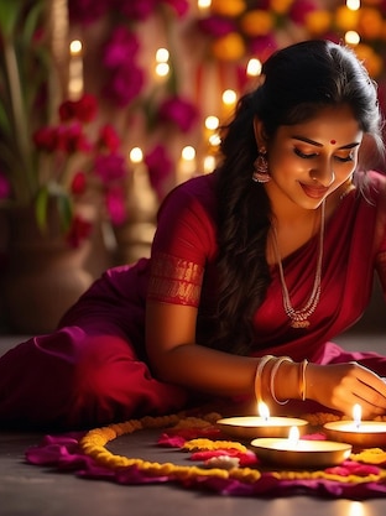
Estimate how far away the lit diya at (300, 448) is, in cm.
213.7
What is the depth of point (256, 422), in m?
2.412
